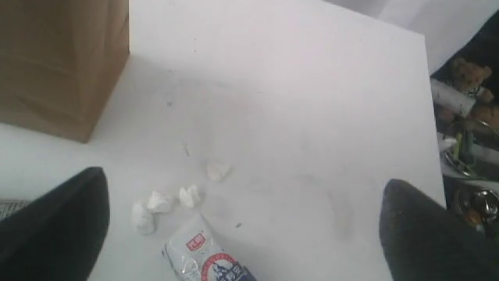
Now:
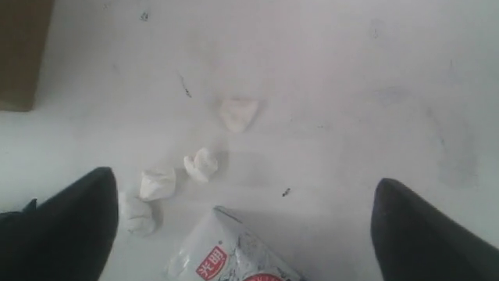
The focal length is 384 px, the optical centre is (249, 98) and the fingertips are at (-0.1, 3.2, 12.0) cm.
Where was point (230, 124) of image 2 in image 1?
[211, 174]
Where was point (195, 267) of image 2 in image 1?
[185, 242]
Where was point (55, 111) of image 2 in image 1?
[102, 146]
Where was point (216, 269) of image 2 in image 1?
[198, 245]
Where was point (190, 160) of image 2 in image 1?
[185, 190]
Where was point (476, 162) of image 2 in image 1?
[353, 227]
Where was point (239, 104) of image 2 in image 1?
[219, 163]
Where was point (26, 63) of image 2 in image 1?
[92, 114]
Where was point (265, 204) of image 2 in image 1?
[224, 229]
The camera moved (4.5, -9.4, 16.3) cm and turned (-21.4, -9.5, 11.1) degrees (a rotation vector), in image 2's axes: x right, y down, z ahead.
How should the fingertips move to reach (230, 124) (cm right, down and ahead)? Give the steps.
In image 1: (211, 174)
Lens distortion: small
With the camera's turn undone = (211, 174) rotated by (21.4, 9.5, -11.1) degrees = (276, 29)
Disparity in y = 29 - 124 = -95 px
Pixels from centre = 29 - 98 = -69 px
Depth = (focal length · move down - pixels from centre · move ahead) / disparity = (384 · (-9.4) - (-69) · 16.3) / (-95) = (-3609.6 - (-1124.7)) / (-95) = -2484.9 / (-95) = 26.2 cm
Right of the camera = (x - centre x) · depth / focal length = (230 - 249) · 26.2 / 384 = -1.3 cm
Down from the camera = (y - centre y) · depth / focal length = (124 - 98) · 26.2 / 384 = 1.8 cm
Offset = (right, down, depth) - fingertips = (-1.3, 1.8, 26.2) - (-0.1, 3.2, 12.0) = (-1.2, -1.4, 14.2) cm
If I closed now, would that point be between the fingertips? no
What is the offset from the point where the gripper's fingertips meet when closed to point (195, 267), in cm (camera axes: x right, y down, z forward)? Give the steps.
In image 1: (185, 242)
Lens distortion: small
With the camera's turn undone = (185, 242) rotated by (21.4, 9.5, -11.1) degrees = (265, 95)
Disparity in y = 95 - 267 = -172 px
Pixels from centre = 95 - 98 = -3 px
Depth = (focal length · move down - pixels from centre · move ahead) / disparity = (384 · (-9.4) - (-3) · 16.3) / (-172) = (-3609.6 - (-48.9)) / (-172) = -3560.7 / (-172) = 20.7 cm
Right of the camera = (x - centre x) · depth / focal length = (195 - 249) · 20.7 / 384 = -2.9 cm
Down from the camera = (y - centre y) · depth / focal length = (267 - 98) · 20.7 / 384 = 9.1 cm
Offset = (right, down, depth) - fingertips = (-2.9, 9.1, 20.7) - (-0.1, 3.2, 12.0) = (-2.8, 5.9, 8.7) cm
If I closed now, would that point be between the fingertips? no
